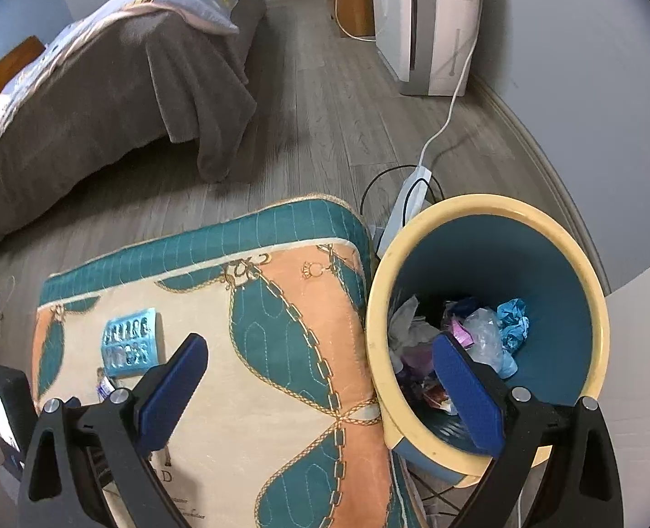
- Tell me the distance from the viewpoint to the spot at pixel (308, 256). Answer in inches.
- 10.5 in.
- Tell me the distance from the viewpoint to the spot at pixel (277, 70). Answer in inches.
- 36.6 in.
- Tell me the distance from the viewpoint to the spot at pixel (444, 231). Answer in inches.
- 10.1 in.
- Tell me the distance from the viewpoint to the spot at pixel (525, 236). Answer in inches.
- 9.9 in.
